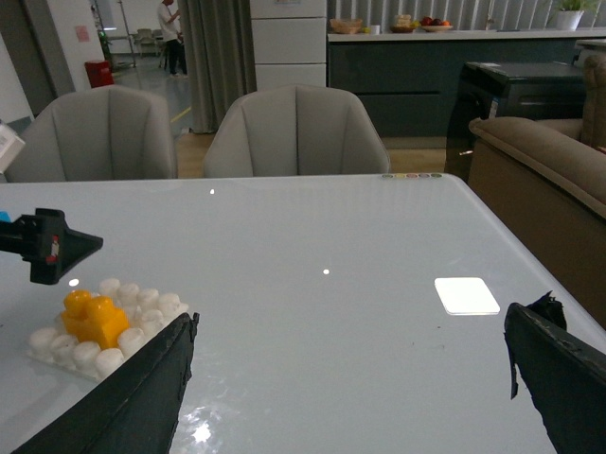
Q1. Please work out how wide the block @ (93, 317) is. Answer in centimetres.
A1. 6.7 centimetres

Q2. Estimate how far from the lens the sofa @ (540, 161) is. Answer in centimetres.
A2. 119.4 centimetres

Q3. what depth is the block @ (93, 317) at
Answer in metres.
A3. 0.392 metres

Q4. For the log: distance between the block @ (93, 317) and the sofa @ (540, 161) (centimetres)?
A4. 130.1 centimetres

